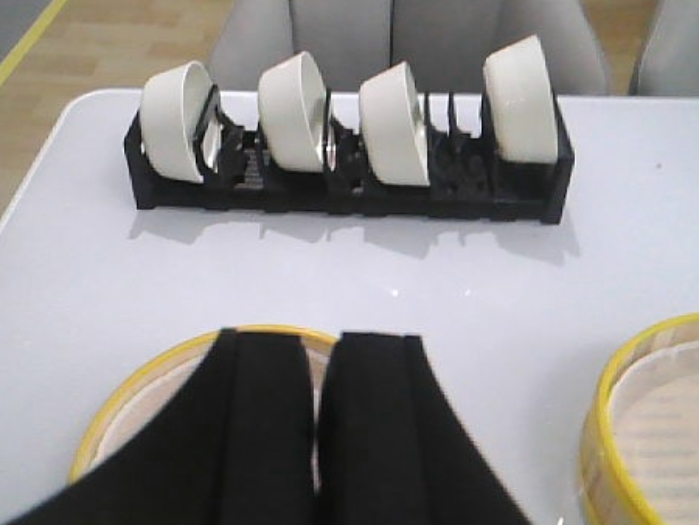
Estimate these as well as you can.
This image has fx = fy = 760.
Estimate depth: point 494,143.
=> 70.8 cm
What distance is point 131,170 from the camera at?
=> 69.6 cm
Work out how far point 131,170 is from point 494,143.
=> 33.8 cm
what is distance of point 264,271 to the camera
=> 66.9 cm
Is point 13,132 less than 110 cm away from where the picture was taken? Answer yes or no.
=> No
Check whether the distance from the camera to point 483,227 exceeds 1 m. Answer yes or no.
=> No
